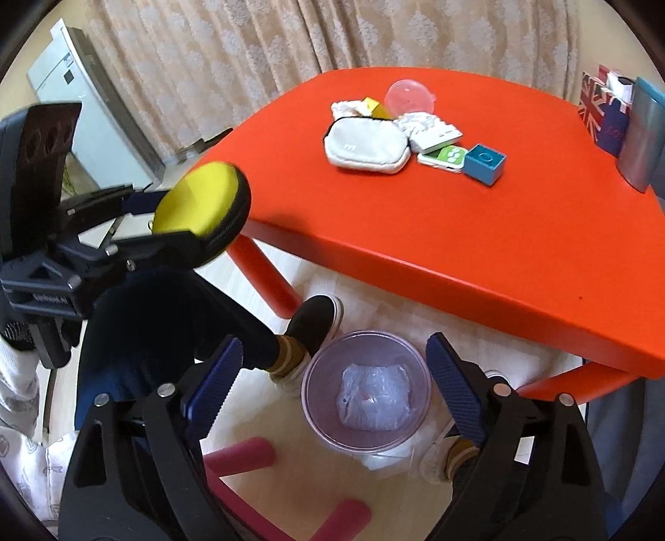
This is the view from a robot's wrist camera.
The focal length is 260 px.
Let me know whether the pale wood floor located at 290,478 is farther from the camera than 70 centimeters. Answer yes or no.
No
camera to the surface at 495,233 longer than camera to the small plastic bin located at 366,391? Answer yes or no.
No
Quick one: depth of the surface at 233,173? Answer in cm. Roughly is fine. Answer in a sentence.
That's 14 centimeters.
